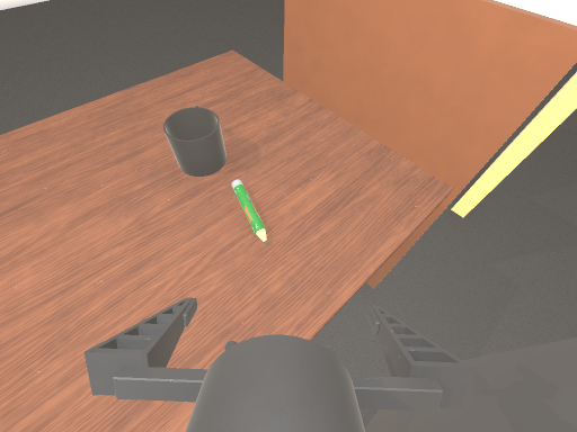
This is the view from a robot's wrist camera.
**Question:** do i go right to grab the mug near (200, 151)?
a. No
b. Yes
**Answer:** a. No

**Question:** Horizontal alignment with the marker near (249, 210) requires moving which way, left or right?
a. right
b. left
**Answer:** b. left

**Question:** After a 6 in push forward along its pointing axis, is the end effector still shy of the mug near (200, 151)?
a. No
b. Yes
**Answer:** b. Yes

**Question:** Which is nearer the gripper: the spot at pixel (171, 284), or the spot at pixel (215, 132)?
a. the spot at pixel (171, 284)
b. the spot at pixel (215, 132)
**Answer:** a. the spot at pixel (171, 284)

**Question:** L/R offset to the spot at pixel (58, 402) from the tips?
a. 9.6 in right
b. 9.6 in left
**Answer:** b. 9.6 in left

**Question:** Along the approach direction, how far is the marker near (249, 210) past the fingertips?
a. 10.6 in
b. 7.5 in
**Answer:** a. 10.6 in

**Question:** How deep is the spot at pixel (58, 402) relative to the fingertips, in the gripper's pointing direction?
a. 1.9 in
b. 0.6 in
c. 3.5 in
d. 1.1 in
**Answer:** c. 3.5 in

